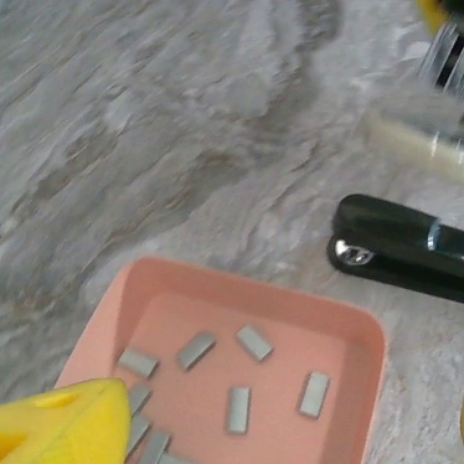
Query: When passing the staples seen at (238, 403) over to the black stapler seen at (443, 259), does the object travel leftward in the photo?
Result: No
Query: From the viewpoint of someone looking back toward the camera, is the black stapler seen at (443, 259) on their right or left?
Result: Left
